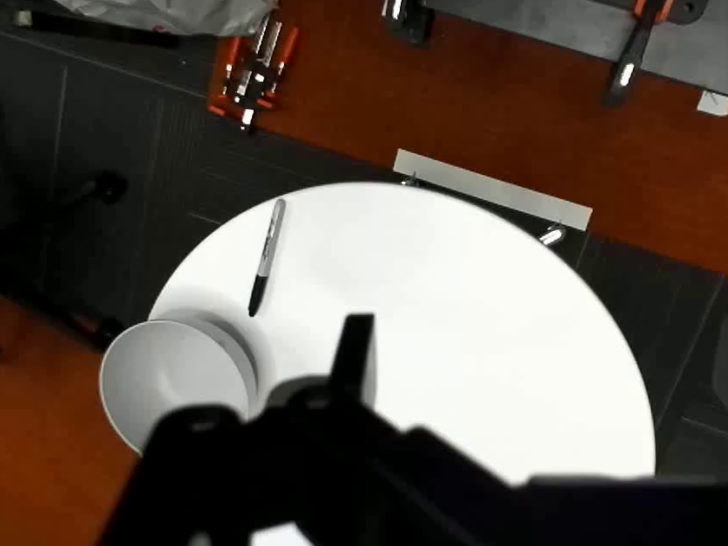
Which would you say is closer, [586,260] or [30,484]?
[586,260]

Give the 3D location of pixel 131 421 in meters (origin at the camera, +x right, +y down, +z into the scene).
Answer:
(-0.257, 0.166, 0.740)

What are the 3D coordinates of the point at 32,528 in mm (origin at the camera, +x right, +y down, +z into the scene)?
(-931, 723, 1910)

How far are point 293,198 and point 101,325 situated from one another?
3.716ft

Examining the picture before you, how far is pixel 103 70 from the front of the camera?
4.877 feet

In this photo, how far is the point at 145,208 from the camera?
1552mm

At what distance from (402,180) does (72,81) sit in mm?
791

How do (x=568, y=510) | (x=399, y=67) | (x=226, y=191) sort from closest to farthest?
(x=568, y=510) → (x=399, y=67) → (x=226, y=191)

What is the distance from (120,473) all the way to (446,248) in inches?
56.86

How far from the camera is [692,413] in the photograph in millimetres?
1389

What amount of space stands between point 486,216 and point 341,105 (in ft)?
2.73

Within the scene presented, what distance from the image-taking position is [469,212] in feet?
2.09

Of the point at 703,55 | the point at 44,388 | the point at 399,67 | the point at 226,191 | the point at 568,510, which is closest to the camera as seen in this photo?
the point at 568,510

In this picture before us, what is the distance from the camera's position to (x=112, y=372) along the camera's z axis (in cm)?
73.7

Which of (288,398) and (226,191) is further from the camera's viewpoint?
(226,191)

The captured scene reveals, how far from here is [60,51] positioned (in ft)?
4.93

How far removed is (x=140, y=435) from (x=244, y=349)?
0.475 feet

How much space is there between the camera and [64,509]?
1859 millimetres

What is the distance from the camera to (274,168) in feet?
4.72

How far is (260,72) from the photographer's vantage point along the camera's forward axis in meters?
1.39

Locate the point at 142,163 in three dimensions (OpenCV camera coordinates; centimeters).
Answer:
(-50.7, -25.4, 152.2)

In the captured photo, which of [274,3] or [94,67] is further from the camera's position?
[94,67]

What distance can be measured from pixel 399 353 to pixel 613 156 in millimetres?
836
